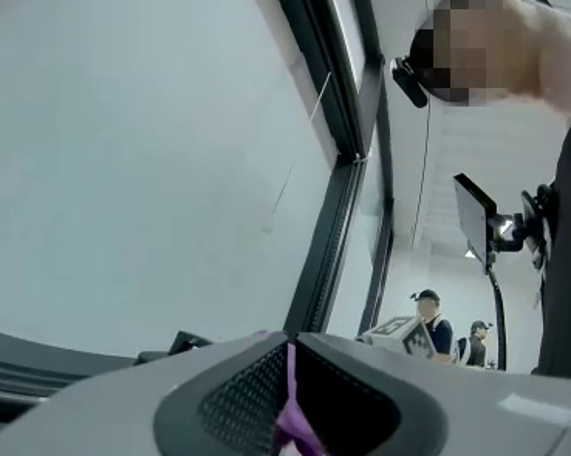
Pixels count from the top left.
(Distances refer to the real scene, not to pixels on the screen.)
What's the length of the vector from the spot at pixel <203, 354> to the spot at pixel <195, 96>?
34.6cm
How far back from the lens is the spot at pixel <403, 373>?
6.5cm
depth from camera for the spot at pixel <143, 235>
27.3cm
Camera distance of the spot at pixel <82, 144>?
19.1cm
